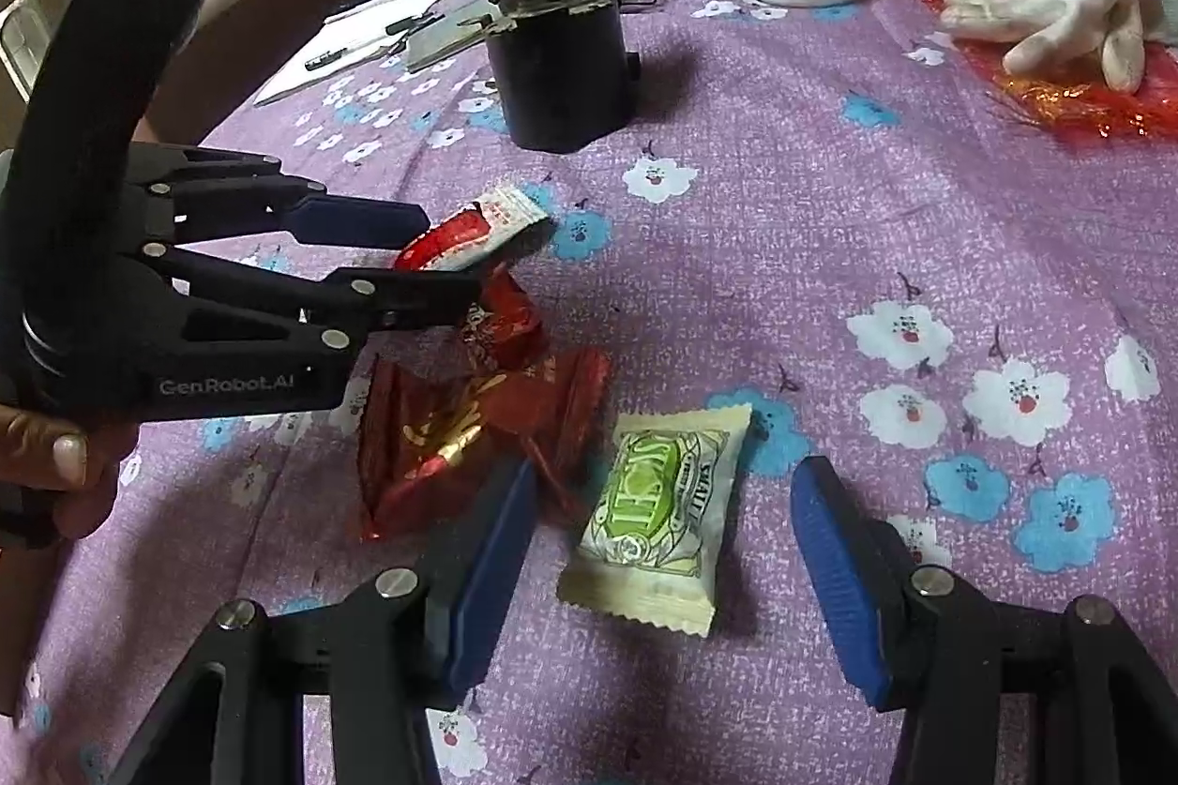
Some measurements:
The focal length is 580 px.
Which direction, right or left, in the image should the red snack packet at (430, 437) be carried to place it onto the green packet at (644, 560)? right
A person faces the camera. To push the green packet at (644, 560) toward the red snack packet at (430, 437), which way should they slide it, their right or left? right
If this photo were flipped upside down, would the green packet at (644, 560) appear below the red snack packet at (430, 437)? no
